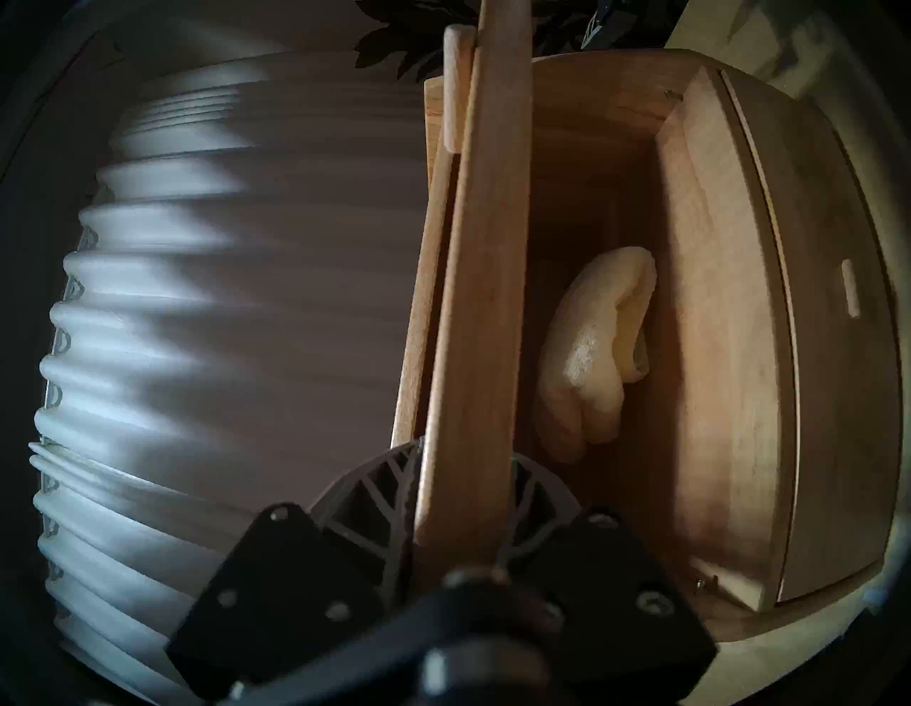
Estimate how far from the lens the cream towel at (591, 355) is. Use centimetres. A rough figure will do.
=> From the lens, the cream towel at (591, 355) is about 26 centimetres away.
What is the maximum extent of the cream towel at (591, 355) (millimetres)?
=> The overall length of the cream towel at (591, 355) works out to 210 millimetres.
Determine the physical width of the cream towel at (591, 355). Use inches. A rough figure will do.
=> The estimated width of the cream towel at (591, 355) is 4 inches.
